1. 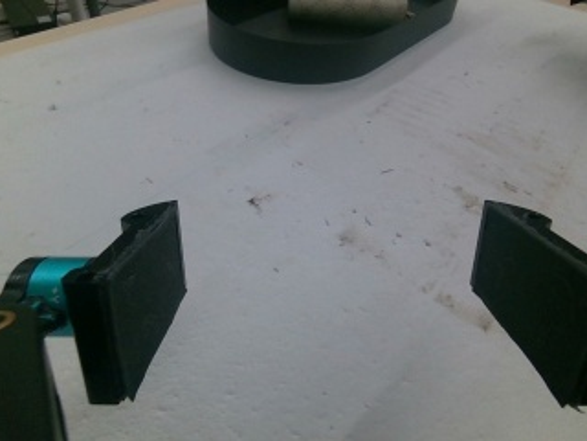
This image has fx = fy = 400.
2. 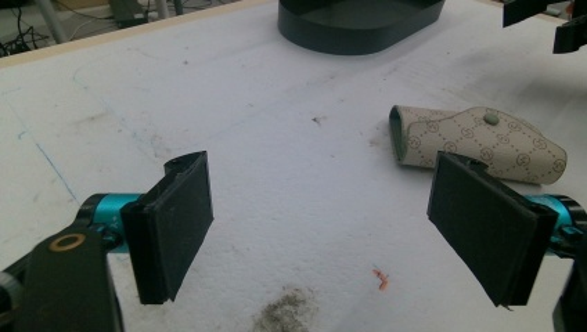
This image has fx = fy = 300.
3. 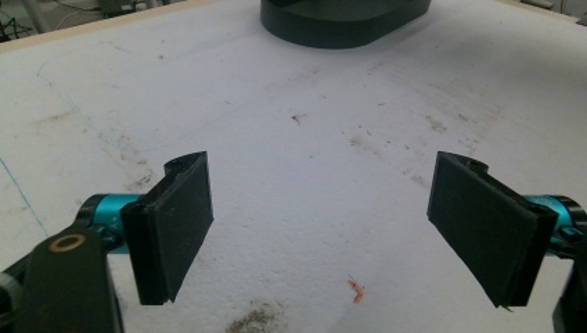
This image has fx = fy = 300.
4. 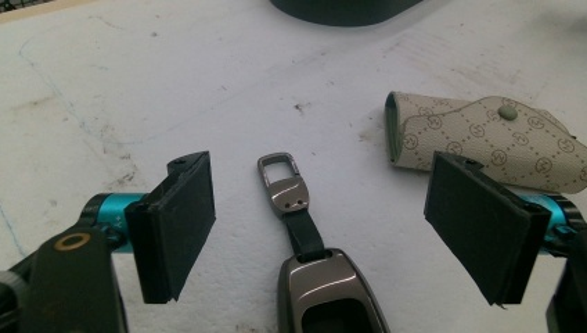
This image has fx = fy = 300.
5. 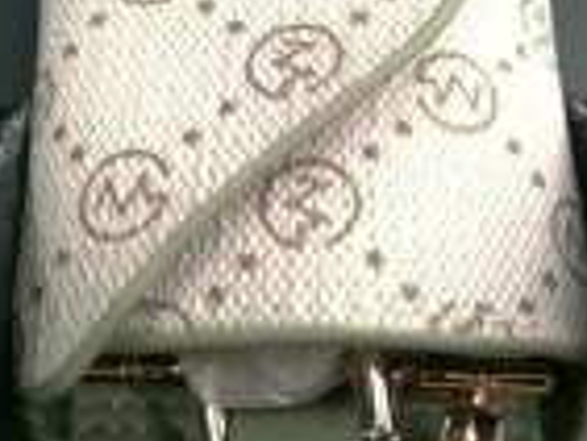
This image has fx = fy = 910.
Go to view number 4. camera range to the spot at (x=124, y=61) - 237 mm.
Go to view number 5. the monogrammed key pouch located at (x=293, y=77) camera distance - 87 mm.
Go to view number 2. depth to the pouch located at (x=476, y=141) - 202 mm.
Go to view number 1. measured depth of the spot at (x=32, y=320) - 65 mm.
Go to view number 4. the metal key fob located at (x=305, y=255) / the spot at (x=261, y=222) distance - 33 mm.
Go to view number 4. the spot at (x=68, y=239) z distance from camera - 65 mm.
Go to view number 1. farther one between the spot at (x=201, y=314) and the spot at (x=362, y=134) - The spot at (x=362, y=134).
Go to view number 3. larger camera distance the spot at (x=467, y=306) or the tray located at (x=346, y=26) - The tray located at (x=346, y=26).
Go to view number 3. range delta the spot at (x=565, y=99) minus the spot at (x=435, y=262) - 131 mm.
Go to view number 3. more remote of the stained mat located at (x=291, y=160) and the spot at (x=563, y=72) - The spot at (x=563, y=72).
